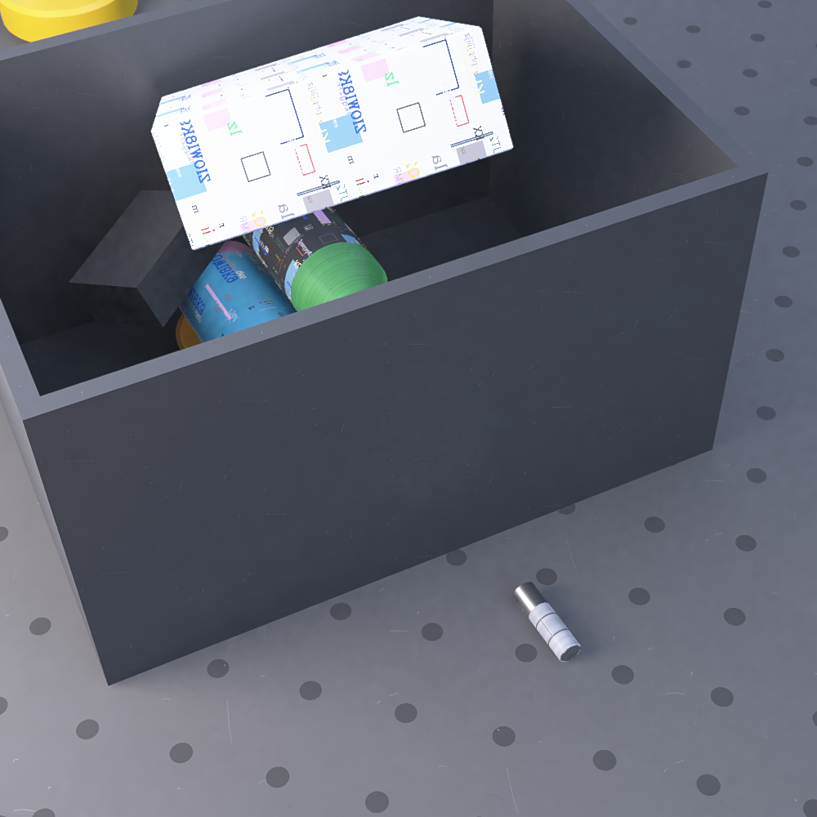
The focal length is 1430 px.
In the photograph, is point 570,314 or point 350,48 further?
point 350,48

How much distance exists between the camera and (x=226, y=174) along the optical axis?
27.88 inches

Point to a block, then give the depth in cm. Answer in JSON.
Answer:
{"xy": [142, 265], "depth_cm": 86.8}

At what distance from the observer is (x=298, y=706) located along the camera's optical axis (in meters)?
0.791

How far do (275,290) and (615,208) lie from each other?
24.1 centimetres

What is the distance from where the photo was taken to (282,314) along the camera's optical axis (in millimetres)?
853

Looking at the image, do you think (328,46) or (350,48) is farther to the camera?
(328,46)

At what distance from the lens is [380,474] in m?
0.781

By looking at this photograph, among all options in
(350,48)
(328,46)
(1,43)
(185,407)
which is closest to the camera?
(185,407)

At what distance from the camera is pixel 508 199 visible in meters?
1.055

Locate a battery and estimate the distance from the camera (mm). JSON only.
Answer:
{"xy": [546, 622], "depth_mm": 809}

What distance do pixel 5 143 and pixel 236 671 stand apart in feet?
1.157

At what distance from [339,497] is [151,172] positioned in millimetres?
290

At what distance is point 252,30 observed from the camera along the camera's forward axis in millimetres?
900

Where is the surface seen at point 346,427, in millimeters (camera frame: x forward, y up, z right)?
(742, -10, -32)

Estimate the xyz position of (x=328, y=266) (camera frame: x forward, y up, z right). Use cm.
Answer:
(82.6, 8.2, -4.6)

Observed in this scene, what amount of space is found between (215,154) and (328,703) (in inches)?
12.01

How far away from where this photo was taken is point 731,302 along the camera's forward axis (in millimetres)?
816

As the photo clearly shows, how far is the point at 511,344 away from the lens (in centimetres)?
75.5
